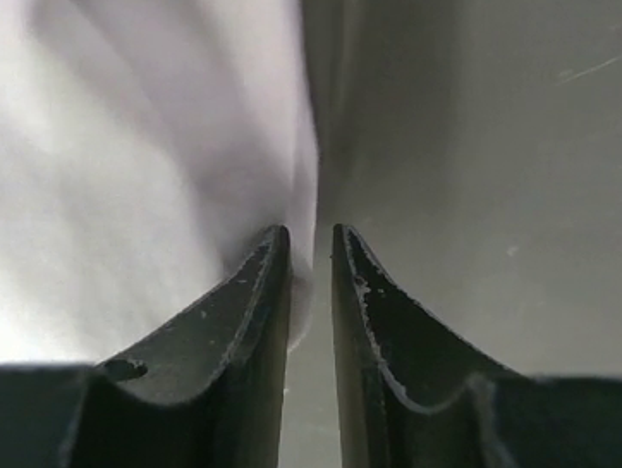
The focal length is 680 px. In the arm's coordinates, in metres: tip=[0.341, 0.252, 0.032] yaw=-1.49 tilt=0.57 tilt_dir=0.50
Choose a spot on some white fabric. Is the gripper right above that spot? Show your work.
White fabric: at (45, 114)
Spot straight below the gripper: (322, 216)
Offset right in the image ≈ -0.057 m
Offset up in the image ≈ 0.026 m
Image right, in the arm's axes = (cos(yaw), sin(yaw)) = (cos(-1.49), sin(-1.49)) = (0.081, -0.997)
Image up, in the arm's axes = (-sin(yaw), cos(yaw)) = (0.997, 0.081)
Move = offset right × image right + offset up × image up = -0.057 × (0.081, -0.997) + 0.026 × (0.997, 0.081) = (0.021, 0.059) m
Target = tip + move = (0.341, 0.252) + (0.021, 0.059) = (0.362, 0.311) m
Length of the move = √(0.021² + 0.059²) = 0.063 m
Lined up (within 0.02 m)? 0.063 ≥ 0.02, so no
